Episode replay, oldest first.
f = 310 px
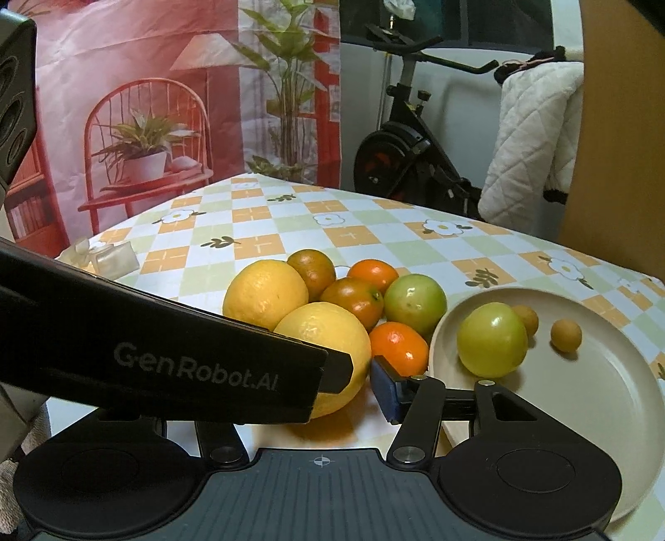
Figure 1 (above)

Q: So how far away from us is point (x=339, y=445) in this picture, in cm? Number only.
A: 15.0
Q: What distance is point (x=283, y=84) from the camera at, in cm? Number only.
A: 87.7
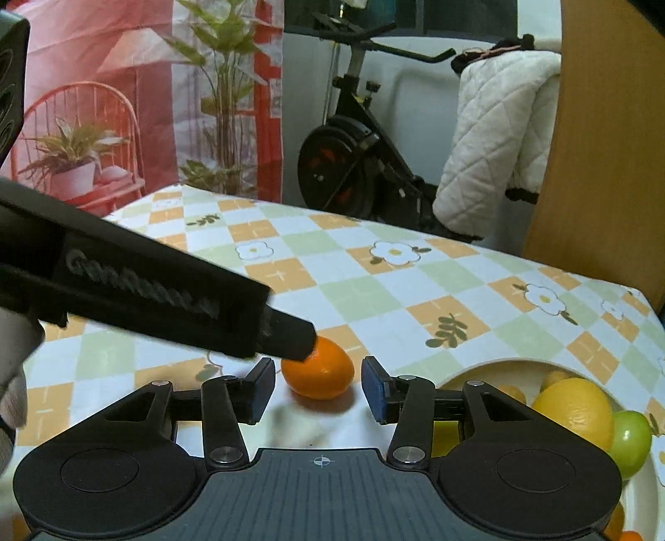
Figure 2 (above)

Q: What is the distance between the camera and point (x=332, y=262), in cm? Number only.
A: 31.3
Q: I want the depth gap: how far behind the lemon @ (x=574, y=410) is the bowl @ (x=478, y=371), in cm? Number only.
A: 6.3
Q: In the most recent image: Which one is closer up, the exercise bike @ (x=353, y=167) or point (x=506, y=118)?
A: point (x=506, y=118)
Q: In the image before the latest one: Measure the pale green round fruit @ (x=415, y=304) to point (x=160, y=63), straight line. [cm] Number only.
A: 97.5
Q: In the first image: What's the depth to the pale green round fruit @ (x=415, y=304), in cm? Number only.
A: 19.1
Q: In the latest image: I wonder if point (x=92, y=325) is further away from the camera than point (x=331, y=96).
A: No
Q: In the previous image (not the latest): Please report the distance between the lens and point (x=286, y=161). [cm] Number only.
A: 103.9
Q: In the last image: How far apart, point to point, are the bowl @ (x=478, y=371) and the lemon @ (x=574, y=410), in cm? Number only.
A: 6.9
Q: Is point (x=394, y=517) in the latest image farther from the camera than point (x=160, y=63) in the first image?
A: No
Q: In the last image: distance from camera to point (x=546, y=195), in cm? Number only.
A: 41.3
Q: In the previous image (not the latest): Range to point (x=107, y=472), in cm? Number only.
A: 4.2
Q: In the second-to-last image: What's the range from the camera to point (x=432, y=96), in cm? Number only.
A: 119.4
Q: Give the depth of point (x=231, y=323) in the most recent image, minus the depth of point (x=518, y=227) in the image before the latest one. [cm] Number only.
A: -60.6
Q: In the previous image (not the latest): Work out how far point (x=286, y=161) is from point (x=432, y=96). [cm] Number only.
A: 81.2
